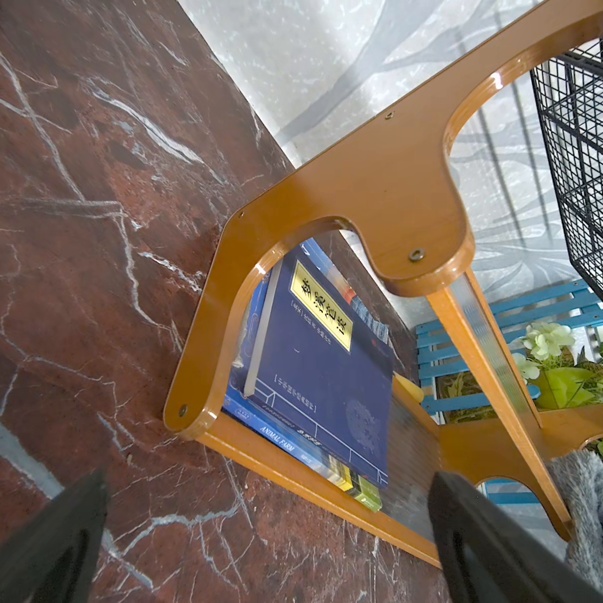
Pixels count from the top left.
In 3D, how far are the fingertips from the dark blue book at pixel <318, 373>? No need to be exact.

17 centimeters

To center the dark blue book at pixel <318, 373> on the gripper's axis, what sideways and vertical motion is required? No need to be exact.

Right 4 centimeters, down 8 centimeters

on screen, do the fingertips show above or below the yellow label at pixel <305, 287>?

Below

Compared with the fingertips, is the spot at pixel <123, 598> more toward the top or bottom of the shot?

Bottom

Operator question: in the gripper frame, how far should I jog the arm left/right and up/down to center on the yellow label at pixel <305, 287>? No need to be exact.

Right 3 centimeters, down 3 centimeters

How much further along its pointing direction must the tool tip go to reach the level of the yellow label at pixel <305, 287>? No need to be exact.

19 centimeters

